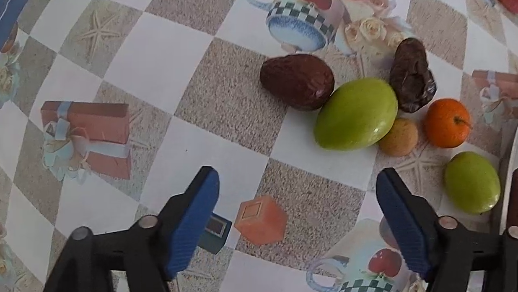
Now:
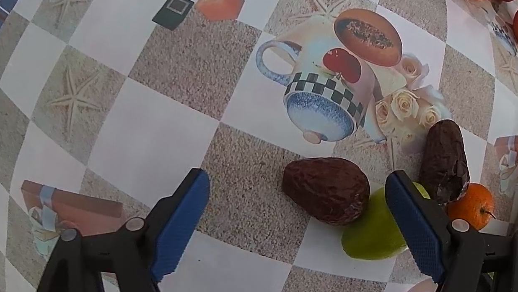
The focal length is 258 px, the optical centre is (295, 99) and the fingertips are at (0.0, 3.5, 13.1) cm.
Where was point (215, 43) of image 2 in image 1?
out of view
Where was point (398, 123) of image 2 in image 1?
[366, 42]
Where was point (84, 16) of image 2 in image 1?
out of view
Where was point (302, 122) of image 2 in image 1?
[281, 37]
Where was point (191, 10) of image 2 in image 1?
out of view
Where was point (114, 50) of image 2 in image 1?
out of view
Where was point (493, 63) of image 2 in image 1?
[465, 7]
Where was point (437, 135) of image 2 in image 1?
[401, 48]
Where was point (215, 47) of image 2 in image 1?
out of view
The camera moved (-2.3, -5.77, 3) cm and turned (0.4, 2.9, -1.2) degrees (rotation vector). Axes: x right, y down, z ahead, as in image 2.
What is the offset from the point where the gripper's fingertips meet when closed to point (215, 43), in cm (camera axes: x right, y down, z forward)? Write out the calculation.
In image 1: out of view, so can't triangulate
Estimated depth ≈ 15.2 cm
Right of the camera ≈ -4.9 cm
Down from the camera ≈ -3.5 cm
From the fingertips = (right, down, depth) - fingertips = (-4.9, -3.5, 15.2) - (0.0, 3.5, 13.1) = (-4.9, -7.0, 2.1) cm
Would closing now pinch that exact spot? no
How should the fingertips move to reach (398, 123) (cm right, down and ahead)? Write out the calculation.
In image 1: (366, 42)
Lens distortion: small
Corrected for the turn = (366, 42) rotated by (-0.4, -2.9, 1.2) degrees = (353, 46)
Disparity in y = 46 - 123 = -77 px
Pixels from centre = 46 - 99 = -53 px
Depth = (focal length * move down - pixels from centre * move ahead) / disparity = (258 * (-5.77) - (-53) * 3) / (-77) = (-1488.66 - (-159)) / (-77) = -1329.66 / (-77) = 17.3 cm
Right of the camera ≈ 7.4 cm
Down from the camera ≈ 1.7 cm
From the fingertips = (right, down, depth) - fingertips = (7.4, 1.7, 17.3) - (0.0, 3.5, 13.1) = (7.4, -1.8, 4.2) cm
Would closing now pinch that exact spot? no
